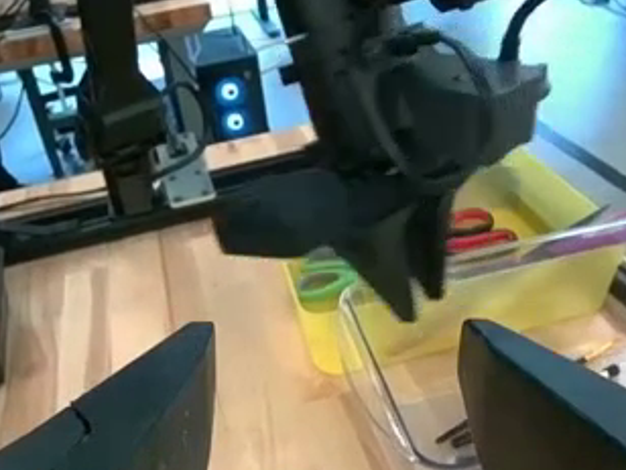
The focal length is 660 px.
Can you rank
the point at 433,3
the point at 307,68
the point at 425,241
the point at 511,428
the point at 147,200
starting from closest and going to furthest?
the point at 511,428 < the point at 433,3 < the point at 307,68 < the point at 425,241 < the point at 147,200

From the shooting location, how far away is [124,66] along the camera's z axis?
1.951 ft

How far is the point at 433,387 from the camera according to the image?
0.479 meters

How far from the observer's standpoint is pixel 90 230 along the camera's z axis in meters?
0.691

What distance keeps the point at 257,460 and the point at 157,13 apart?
1364mm

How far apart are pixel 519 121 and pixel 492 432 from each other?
21.2 cm

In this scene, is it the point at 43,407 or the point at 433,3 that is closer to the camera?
the point at 433,3

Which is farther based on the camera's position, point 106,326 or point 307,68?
point 106,326

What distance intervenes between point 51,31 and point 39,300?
1064 mm

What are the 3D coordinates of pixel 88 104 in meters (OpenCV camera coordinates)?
(-0.209, -0.121, 0.609)

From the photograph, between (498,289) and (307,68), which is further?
(498,289)

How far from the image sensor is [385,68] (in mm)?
304

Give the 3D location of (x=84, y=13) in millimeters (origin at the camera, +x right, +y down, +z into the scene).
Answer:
(-192, -185, 547)

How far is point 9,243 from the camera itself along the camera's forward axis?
672 millimetres

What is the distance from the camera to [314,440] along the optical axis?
450 millimetres

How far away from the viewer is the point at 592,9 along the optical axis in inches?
159.25

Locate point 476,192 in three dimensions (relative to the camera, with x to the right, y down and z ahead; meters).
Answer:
(0.161, -0.042, 0.661)

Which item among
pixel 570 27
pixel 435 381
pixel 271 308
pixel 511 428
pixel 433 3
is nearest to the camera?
pixel 511 428

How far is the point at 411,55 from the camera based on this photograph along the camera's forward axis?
1.008 ft

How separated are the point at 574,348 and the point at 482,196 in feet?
0.684

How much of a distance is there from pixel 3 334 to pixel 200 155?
33.2 centimetres

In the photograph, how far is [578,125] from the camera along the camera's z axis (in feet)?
9.073

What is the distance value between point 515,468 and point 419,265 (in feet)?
0.919
